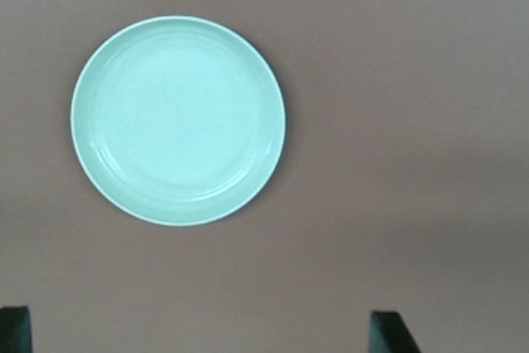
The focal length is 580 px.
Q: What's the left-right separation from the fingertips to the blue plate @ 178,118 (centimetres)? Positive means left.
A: +4.8
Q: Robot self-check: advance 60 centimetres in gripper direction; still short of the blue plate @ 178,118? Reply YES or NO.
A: NO
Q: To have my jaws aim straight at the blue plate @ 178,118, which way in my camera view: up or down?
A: up
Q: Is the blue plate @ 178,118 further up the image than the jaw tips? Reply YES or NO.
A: YES
